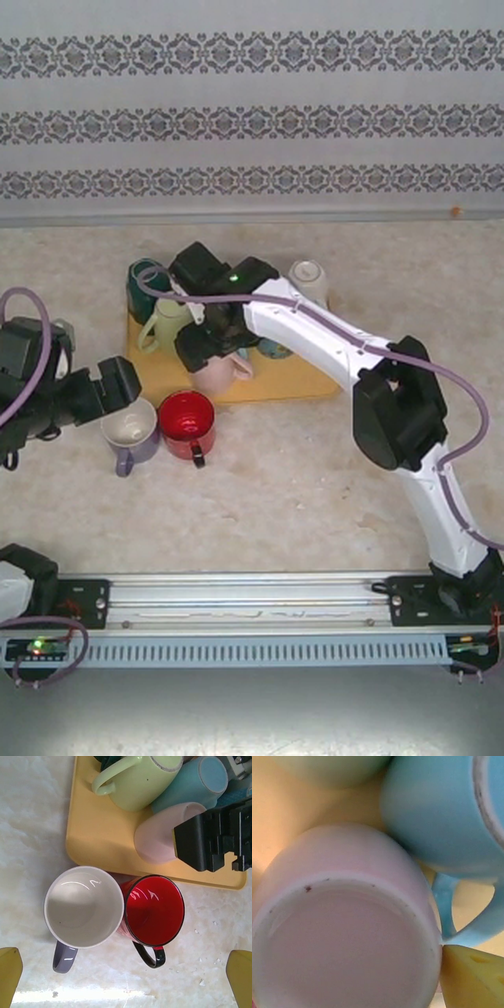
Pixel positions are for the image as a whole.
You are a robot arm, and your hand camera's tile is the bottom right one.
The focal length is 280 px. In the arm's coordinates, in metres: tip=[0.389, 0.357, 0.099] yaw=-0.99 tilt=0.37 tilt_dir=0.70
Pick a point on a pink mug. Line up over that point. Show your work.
Pink mug: at (341, 943)
Going straight down, the gripper lands at: (343, 959)
Error right in the picture ~ 0.000 m
Error up in the picture ~ 0.012 m
Picture right, in the arm's axes = (cos(yaw), sin(yaw)) = (cos(-0.99), sin(-0.99)) = (0.549, -0.836)
Picture up, in the arm's axes = (-sin(yaw), cos(yaw)) = (0.836, 0.549)
Move = error right * picture right + error up * picture up = 0.000 * (0.549, -0.836) + 0.012 * (0.836, 0.549) = (0.010, 0.007) m
Target = tip + move = (0.389, 0.357) + (0.010, 0.007) = (0.399, 0.364) m
Length of the move = sqrt(0.010**2 + 0.007**2) = 0.012 m
Lined up before moving (within 0.02 m)? 0.012 < 0.02, so yes
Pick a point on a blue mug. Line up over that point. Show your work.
Blue mug: at (449, 799)
Going straight down, the gripper lands at: (343, 959)
Error right in the picture ~ 0.030 m
Error up in the picture ~ 0.051 m
Picture right, in the arm's axes = (cos(yaw), sin(yaw)) = (cos(-0.99), sin(-0.99)) = (0.549, -0.836)
Picture up, in the arm's axes = (-sin(yaw), cos(yaw)) = (0.836, 0.549)
Move = error right * picture right + error up * picture up = 0.030 * (0.549, -0.836) + 0.051 * (0.836, 0.549) = (0.059, 0.003) m
Target = tip + move = (0.389, 0.357) + (0.059, 0.003) = (0.448, 0.360) m
Length of the move = sqrt(0.059**2 + 0.003**2) = 0.059 m
Lined up before moving (within 0.02 m)? 0.059 >= 0.02, so no
